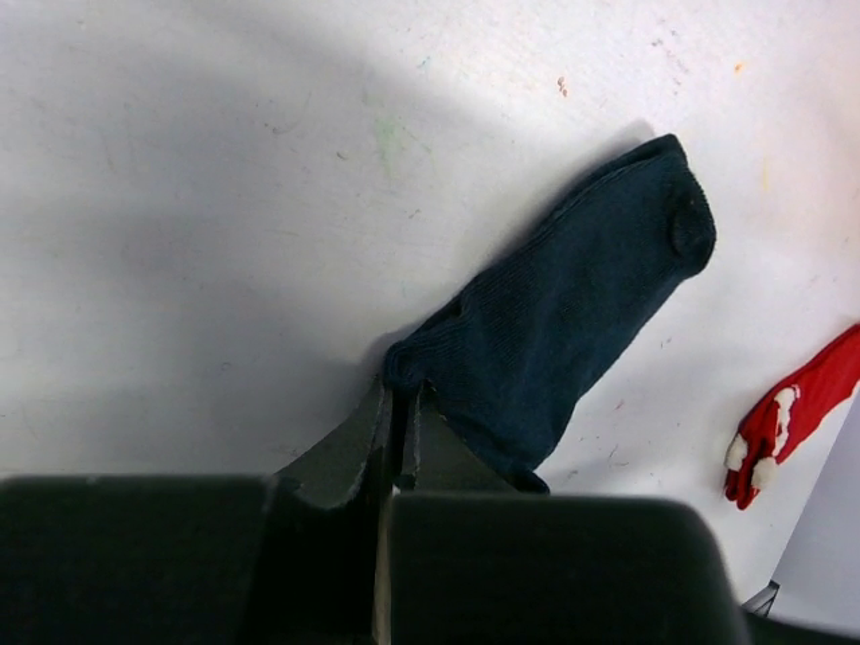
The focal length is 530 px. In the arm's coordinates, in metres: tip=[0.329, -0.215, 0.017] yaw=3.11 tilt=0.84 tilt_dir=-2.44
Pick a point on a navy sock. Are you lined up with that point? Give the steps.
Navy sock: at (563, 323)
Going straight down, the gripper lands at: (391, 378)
Gap right in the picture: about 0.058 m
Gap up in the picture: about 0.009 m
Picture right, in the arm's axes = (cos(yaw), sin(yaw)) = (cos(3.11), sin(3.11)) = (-1.000, 0.032)
Picture up, in the arm's axes = (-sin(yaw), cos(yaw)) = (-0.032, -1.000)
Move = gap right * picture right + gap up * picture up = 0.058 * (-1.000, 0.032) + 0.009 * (-0.032, -1.000) = (-0.058, -0.007) m
New position = tip + move = (0.329, -0.215) + (-0.058, -0.007) = (0.271, -0.222) m
Length of the move = sqrt((-0.058)^2 + (-0.007)^2) = 0.058 m
Lined up (within 0.02 m)? 0.058 >= 0.02, so no
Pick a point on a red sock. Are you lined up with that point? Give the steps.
Red sock: at (804, 393)
Going straight down, the gripper lands at: (391, 378)
Gap right in the picture: about 0.369 m
Gap up in the picture: about -0.117 m
Picture right, in the arm's axes = (cos(yaw), sin(yaw)) = (cos(3.11), sin(3.11)) = (-1.000, 0.032)
Picture up, in the arm's axes = (-sin(yaw), cos(yaw)) = (-0.032, -1.000)
Move = gap right * picture right + gap up * picture up = 0.369 * (-1.000, 0.032) + (-0.117) * (-0.032, -1.000) = (-0.365, 0.129) m
New position = tip + move = (0.329, -0.215) + (-0.365, 0.129) = (-0.036, -0.086) m
Length of the move = sqrt((-0.365)^2 + 0.129^2) = 0.387 m
Lined up (within 0.02 m)? 0.387 >= 0.02, so no
